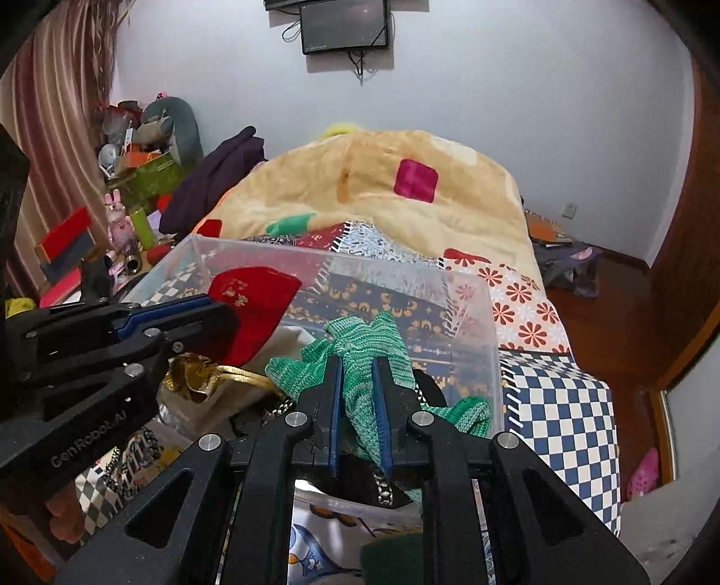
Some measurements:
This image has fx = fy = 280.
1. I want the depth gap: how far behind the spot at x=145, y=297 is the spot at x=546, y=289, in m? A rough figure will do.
Around 0.88 metres
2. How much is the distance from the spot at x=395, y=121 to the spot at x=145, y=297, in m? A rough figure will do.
Around 1.32 metres
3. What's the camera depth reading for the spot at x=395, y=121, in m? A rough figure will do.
Around 1.12 metres
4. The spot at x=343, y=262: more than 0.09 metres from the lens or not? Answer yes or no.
Yes
